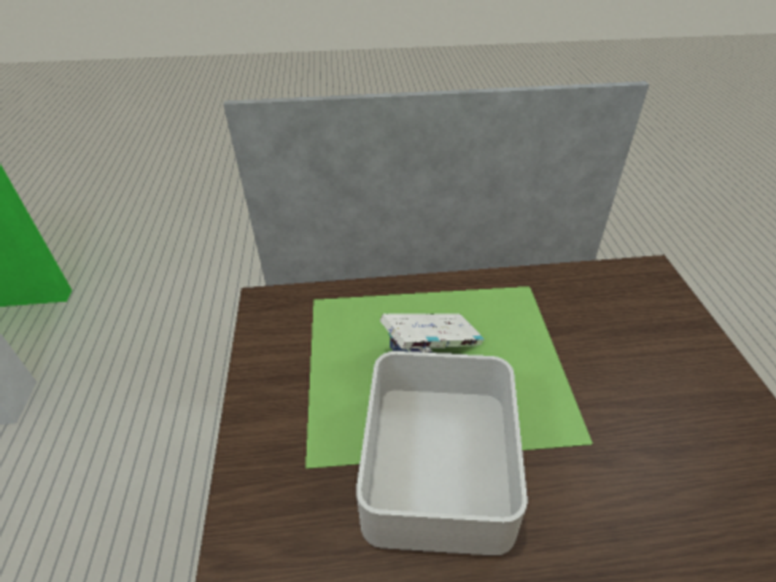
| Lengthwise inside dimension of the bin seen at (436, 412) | 10.2 in |
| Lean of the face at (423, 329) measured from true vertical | 63° |
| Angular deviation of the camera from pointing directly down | 49° |
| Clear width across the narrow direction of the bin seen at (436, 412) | 8.1 in |
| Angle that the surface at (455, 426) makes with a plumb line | 90° |
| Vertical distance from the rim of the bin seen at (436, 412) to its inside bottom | 3.7 in |
